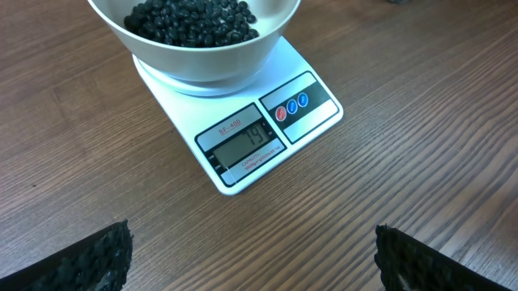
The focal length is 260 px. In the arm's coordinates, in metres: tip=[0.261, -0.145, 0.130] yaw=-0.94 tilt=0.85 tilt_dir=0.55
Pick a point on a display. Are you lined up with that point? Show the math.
Display: at (238, 148)
Spot straight below the gripper: (242, 247)
Gap right in the picture ≈ -0.008 m
Gap up in the picture ≈ 0.084 m
Picture right, in the arm's axes = (cos(yaw), sin(yaw)) = (cos(-0.94), sin(-0.94)) = (0.590, -0.808)
Picture up, in the arm's axes = (-sin(yaw), cos(yaw)) = (0.808, 0.590)
Move = gap right × picture right + gap up × picture up = -0.008 × (0.590, -0.808) + 0.084 × (0.808, 0.590) = (0.063, 0.056) m
Goal = tip + move = (0.261, -0.145) + (0.063, 0.056) = (0.324, -0.089) m
Distance to move = √(0.063² + 0.056²) = 0.084 m
Lined up (within 0.02 m)? 0.084 ≥ 0.02, so no
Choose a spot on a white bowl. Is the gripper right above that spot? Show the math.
White bowl: at (214, 64)
Spot straight below the gripper: (242, 247)
Gap right in the picture ≈ -0.027 m
Gap up in the picture ≈ 0.120 m
Picture right, in the arm's axes = (cos(yaw), sin(yaw)) = (cos(-0.94), sin(-0.94)) = (0.590, -0.808)
Picture up, in the arm's axes = (-sin(yaw), cos(yaw)) = (0.808, 0.590)
Move = gap right × picture right + gap up × picture up = -0.027 × (0.590, -0.808) + 0.120 × (0.808, 0.590) = (0.081, 0.093) m
Goal = tip + move = (0.261, -0.145) + (0.081, 0.093) = (0.342, -0.052) m
Distance to move = √(0.081² + 0.093²) = 0.123 m
Lined up (within 0.02 m)? 0.123 ≥ 0.02, so no
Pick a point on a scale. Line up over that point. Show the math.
Scale: at (245, 128)
Spot straight below the gripper: (242, 247)
Gap right in the picture ≈ -0.002 m
Gap up in the picture ≈ 0.103 m
Picture right, in the arm's axes = (cos(yaw), sin(yaw)) = (cos(-0.94), sin(-0.94)) = (0.590, -0.808)
Picture up, in the arm's axes = (-sin(yaw), cos(yaw)) = (0.808, 0.590)
Move = gap right × picture right + gap up × picture up = -0.002 × (0.590, -0.808) + 0.103 × (0.808, 0.590) = (0.082, 0.062) m
Goal = tip + move = (0.261, -0.145) + (0.082, 0.062) = (0.343, -0.083) m
Distance to move = √(0.082² + 0.062²) = 0.103 m
Lined up before the move (within 0.02 m)? 0.103 ≥ 0.02, so no
